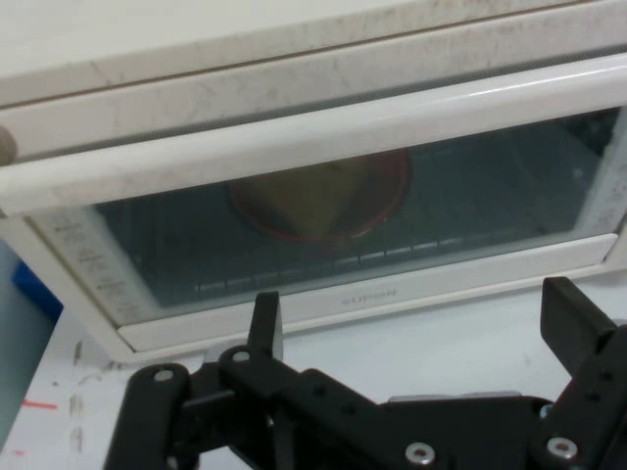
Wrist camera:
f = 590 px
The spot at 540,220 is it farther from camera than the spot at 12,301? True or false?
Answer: false
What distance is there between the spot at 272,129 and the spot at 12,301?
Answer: 0.536m
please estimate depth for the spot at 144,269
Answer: 0.413m
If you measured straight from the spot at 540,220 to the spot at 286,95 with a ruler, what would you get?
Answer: 0.242m
